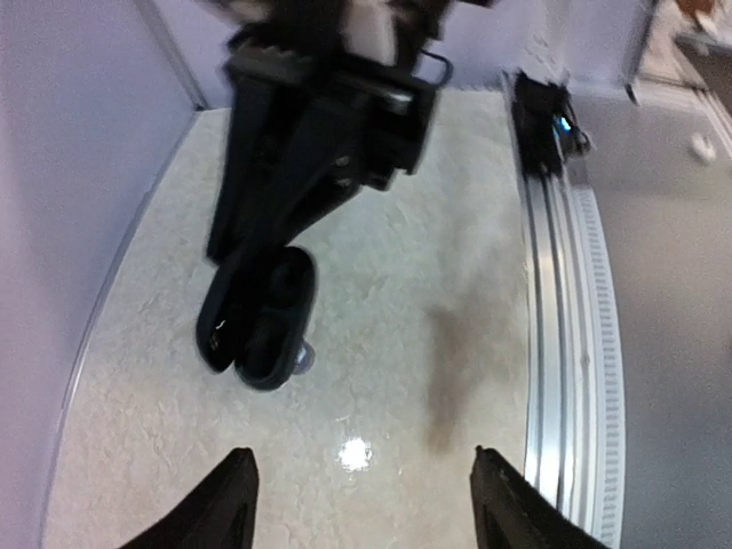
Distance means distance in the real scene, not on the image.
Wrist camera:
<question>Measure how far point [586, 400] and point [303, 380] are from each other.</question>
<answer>The distance is about 35.5 cm.</answer>
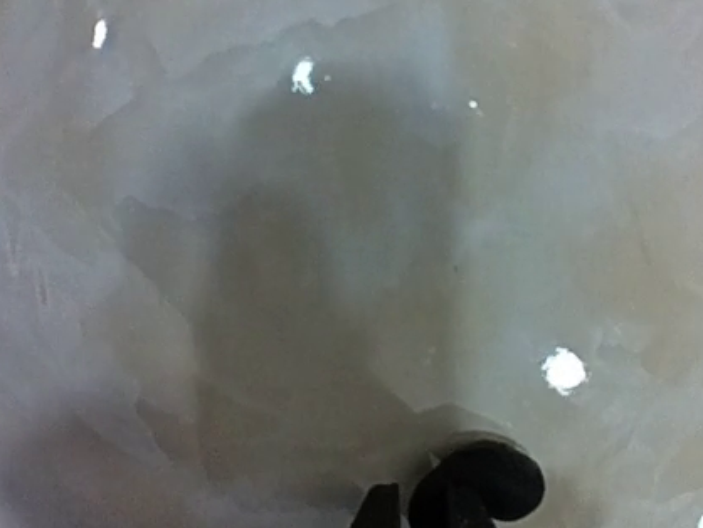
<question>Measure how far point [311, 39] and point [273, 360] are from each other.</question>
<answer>The distance is about 5.5 cm.</answer>
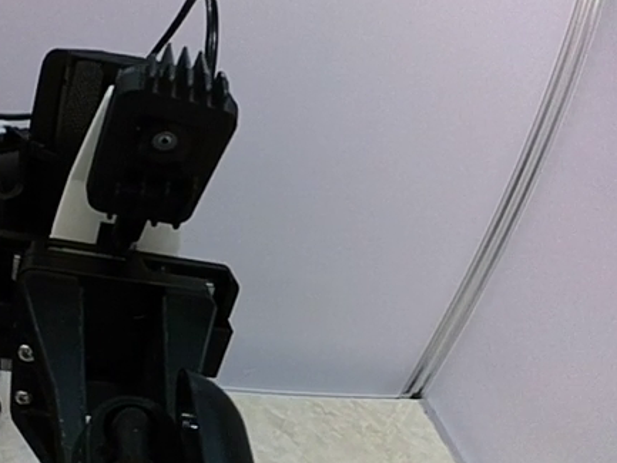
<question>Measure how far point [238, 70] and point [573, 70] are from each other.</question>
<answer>The distance is about 53.3 cm.</answer>
